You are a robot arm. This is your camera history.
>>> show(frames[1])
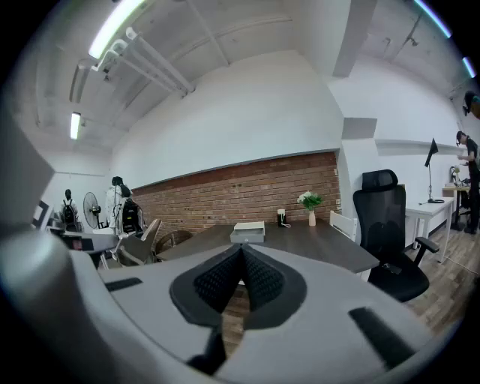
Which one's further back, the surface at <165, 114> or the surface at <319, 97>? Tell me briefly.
I think the surface at <165, 114>.
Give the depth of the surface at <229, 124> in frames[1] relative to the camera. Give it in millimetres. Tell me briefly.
I'd say 1167 millimeters.
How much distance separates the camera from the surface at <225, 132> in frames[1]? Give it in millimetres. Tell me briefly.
About 1176 millimeters from the camera.
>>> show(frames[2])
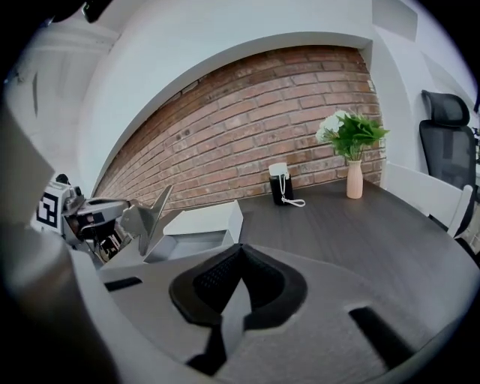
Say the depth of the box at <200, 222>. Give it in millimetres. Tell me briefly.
325 millimeters.
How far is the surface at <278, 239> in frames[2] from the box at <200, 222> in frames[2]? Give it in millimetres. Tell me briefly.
Roughly 229 millimeters.
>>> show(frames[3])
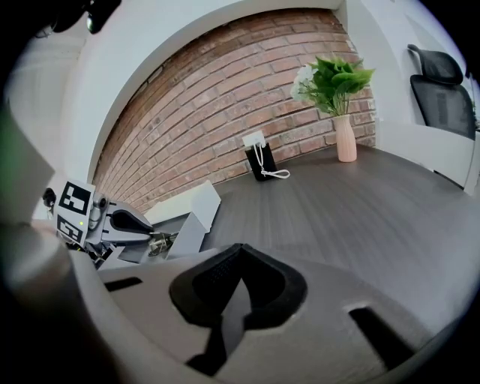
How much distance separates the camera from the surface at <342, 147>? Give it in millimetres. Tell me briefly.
Looks like 246 millimeters.
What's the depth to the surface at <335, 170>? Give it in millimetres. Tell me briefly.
The surface at <335, 170> sits about 251 millimeters away.
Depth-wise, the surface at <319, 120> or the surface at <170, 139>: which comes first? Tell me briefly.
Should be the surface at <319, 120>.
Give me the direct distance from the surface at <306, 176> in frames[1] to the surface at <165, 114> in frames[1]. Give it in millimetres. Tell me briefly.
I'd say 2364 millimeters.
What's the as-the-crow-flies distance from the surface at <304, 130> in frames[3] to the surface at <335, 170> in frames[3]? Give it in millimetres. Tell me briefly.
Somewhere around 239 millimeters.
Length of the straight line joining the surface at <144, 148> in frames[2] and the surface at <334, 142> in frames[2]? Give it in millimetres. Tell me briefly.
About 1101 millimeters apart.
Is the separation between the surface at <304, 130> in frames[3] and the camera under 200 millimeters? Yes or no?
no
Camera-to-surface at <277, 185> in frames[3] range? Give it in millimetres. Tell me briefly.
Maybe 308 millimeters.
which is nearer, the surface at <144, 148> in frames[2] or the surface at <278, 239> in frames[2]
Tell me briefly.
The surface at <278, 239> in frames[2] is the nearer one.
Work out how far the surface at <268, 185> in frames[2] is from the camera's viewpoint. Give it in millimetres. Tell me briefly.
555 millimeters from the camera.
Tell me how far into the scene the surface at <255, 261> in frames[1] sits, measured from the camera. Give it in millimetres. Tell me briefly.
Depth: 77 millimeters.
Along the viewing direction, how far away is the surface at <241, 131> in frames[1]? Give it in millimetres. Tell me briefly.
Maybe 1122 millimeters.
